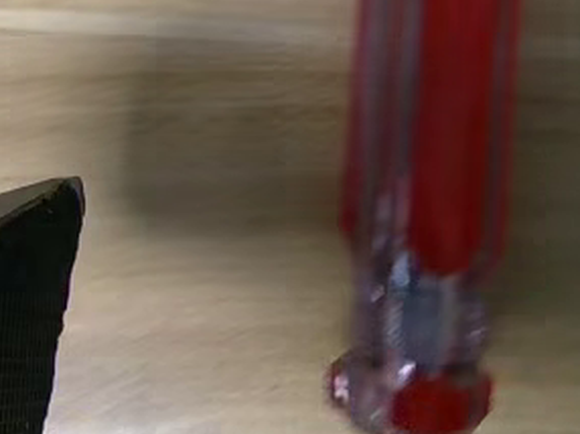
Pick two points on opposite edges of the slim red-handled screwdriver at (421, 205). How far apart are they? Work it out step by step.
Real size ~ 2.2 cm
Opposite edges: (342, 200), (508, 212)
Apparent size = sqrt((508 - 342)**2 + (212 - 200)**2) = 166 px
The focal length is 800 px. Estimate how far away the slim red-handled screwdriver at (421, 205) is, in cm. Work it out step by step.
Depth = focal length * real size / apparent size = 800 * 2.2 / 166 = 10.6 cm
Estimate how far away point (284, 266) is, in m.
0.117
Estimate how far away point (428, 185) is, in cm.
10.0
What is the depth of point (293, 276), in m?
0.117
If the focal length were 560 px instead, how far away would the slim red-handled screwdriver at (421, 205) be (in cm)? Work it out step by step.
Depth = focal length * real size / apparent size = 560 * 2.2 / 166 = 7.4 cm
